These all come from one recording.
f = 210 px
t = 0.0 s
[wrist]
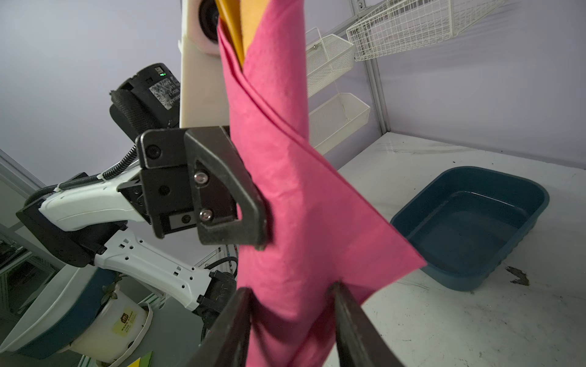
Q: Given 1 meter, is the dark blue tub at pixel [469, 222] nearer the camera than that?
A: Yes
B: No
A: A: Yes
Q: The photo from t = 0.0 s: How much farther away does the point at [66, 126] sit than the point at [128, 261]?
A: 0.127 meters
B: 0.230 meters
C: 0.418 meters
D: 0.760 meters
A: A: 0.127 meters
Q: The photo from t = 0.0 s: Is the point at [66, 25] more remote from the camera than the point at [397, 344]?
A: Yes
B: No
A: A: Yes
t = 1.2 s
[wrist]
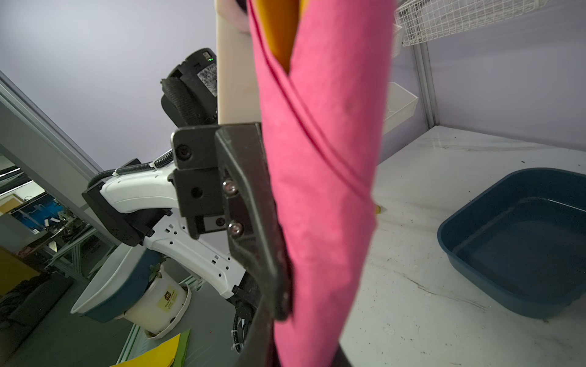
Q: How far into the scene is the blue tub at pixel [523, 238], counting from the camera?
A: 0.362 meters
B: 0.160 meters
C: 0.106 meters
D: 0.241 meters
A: A: 0.362 meters
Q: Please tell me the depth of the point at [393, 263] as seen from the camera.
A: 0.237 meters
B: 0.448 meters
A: B: 0.448 meters
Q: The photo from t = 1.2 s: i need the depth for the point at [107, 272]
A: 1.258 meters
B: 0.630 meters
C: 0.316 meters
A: B: 0.630 meters
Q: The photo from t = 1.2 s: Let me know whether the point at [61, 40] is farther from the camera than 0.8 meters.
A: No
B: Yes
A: A: No
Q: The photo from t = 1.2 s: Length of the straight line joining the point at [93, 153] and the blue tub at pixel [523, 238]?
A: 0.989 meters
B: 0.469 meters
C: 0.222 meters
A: A: 0.989 meters
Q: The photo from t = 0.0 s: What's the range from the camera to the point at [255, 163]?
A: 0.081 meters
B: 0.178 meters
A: A: 0.081 meters
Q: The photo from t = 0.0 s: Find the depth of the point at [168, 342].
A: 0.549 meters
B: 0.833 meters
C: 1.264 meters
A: A: 0.549 meters
